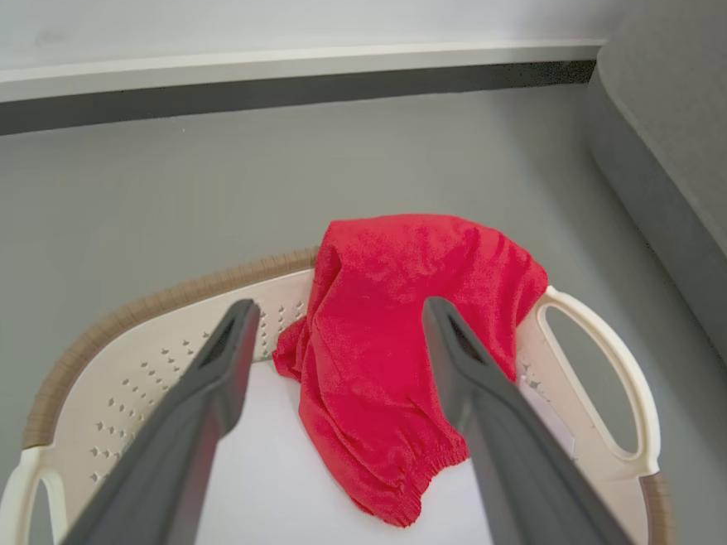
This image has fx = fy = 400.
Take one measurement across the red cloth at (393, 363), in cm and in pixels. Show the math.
Actual span: about 18.5 cm
Edges: (340, 484), (459, 218)
Apparent span = sqrt((459 - 340)^2 + (484 - 218)^2) = 291 px
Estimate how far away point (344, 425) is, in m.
0.255
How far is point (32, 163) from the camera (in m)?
0.409
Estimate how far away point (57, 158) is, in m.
0.416
